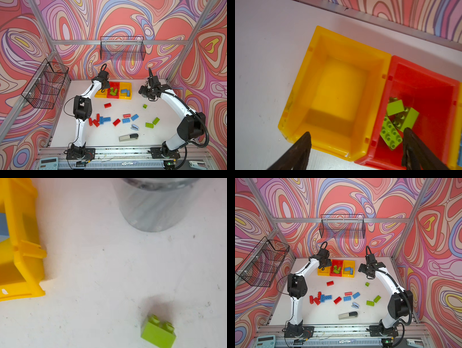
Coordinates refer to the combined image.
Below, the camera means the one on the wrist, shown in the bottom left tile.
For the log: distance between the spot at x=140, y=290 and the spot at x=22, y=345?
A) 37.7 centimeters
B) 19.6 centimeters
C) 72.3 centimeters
D) 138.7 centimeters
B
Which is the more distant of the spot at x=22, y=345 and the spot at x=28, y=246?
A) the spot at x=28, y=246
B) the spot at x=22, y=345
B
What depth would a depth sensor at the camera report for the spot at x=33, y=197?
A) 13.1 centimeters
B) 28.1 centimeters
C) 6.1 centimeters
D) 60.6 centimeters
B
Answer this for the image: the spot at x=210, y=240 closer to the camera than the spot at x=158, y=210?
A) Yes
B) No
B
